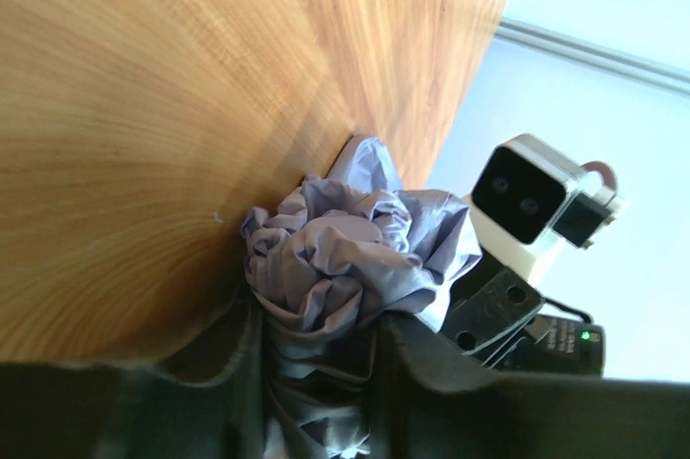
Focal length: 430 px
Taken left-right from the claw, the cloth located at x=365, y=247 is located 1.2 centimetres to the right.
